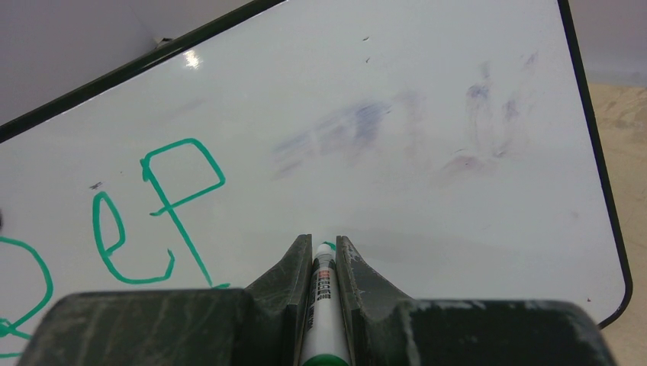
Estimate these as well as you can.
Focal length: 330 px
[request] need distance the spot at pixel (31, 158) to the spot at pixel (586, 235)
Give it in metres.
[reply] 0.293m
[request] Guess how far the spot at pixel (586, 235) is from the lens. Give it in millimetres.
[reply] 199mm
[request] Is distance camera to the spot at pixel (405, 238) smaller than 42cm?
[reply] yes
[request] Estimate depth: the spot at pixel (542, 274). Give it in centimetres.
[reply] 20.1cm
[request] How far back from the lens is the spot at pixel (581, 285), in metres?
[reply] 0.208m
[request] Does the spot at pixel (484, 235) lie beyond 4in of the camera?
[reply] yes
